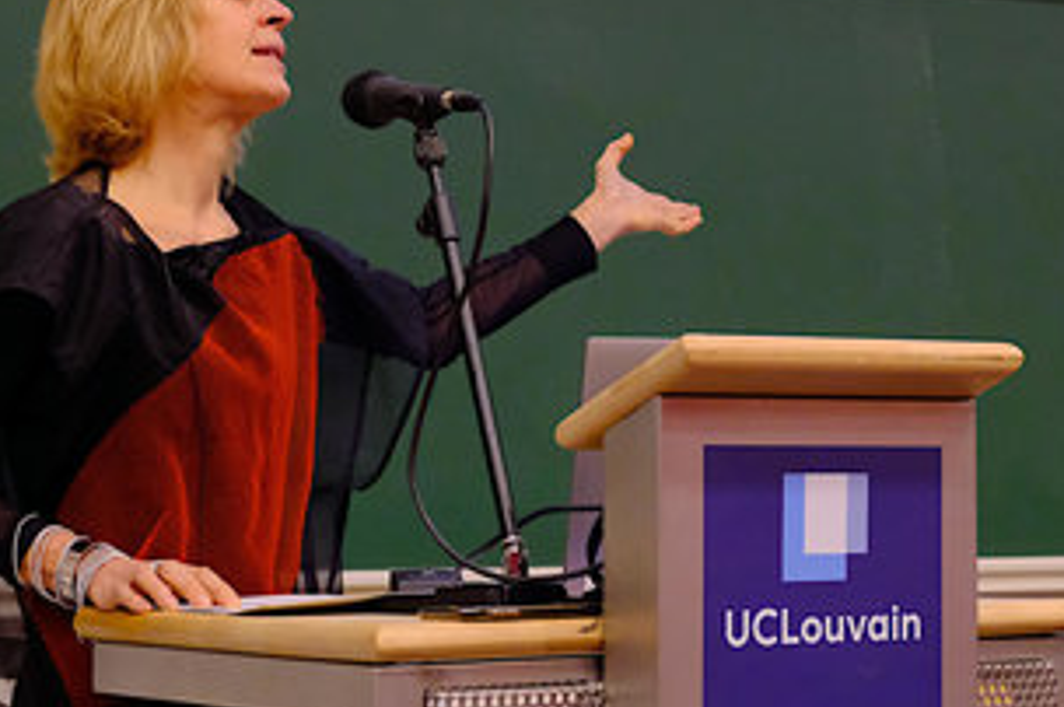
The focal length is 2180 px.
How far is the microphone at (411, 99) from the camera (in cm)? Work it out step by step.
Opposite edges: (340, 100), (482, 100)
True size across the line of sight ≈ 13.0 cm
Size in pixels = 482 − 340 = 142 px
Depth = focal length × true size ÷ size in pixels = 2180 × 13.0 ÷ 142 = 199.6 cm
